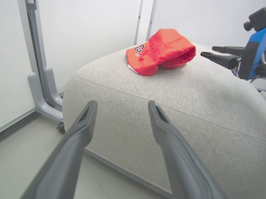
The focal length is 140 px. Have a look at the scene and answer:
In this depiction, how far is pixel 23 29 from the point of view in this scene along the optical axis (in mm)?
431

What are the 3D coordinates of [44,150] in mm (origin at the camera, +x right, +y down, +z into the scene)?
(-342, 198, 503)

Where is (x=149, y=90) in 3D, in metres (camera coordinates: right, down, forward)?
(0.037, -0.020, 0.304)

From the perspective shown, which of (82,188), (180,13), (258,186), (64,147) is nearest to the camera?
(64,147)

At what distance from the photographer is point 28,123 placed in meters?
0.592

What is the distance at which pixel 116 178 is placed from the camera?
46.9cm

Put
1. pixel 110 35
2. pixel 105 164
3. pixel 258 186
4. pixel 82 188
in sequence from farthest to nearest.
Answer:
pixel 110 35, pixel 105 164, pixel 82 188, pixel 258 186

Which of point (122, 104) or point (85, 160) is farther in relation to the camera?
point (85, 160)

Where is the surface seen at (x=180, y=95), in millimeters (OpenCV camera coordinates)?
(101, -8, 295)

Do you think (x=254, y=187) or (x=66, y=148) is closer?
(x=66, y=148)

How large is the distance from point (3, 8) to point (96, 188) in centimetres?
63.2

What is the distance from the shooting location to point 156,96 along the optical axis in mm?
294

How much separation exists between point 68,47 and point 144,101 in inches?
22.25

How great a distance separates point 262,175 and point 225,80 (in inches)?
9.15

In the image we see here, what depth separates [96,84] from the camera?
0.329 m

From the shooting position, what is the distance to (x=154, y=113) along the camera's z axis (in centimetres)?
9.0

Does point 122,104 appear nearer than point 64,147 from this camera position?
No

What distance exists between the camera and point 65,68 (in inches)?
26.71

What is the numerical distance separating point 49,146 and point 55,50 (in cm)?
41.9

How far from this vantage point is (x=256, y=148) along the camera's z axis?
0.780ft

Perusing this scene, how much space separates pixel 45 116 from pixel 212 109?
0.704 metres

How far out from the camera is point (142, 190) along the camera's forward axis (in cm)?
44.8

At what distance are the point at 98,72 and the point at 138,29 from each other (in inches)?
46.68
